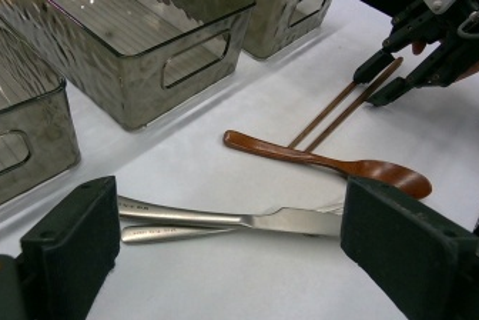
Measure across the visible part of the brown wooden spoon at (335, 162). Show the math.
True size ≈ 18.0 cm
Endpoints: (227, 133), (431, 188)
Size in the image = √((431 − 227)² + (188 − 133)²) = 211 px
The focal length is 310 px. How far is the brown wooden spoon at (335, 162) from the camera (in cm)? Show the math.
Distance from the camera = focal length × true size / size in the image = 310 × 18.0 / 211 = 26.4 cm
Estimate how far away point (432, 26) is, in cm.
29.0
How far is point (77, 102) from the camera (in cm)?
28.0
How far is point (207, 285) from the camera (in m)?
0.21
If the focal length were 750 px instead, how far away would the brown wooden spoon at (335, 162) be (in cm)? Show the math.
Distance from the camera = focal length × true size / size in the image = 750 × 18.0 / 211 = 64.0 cm
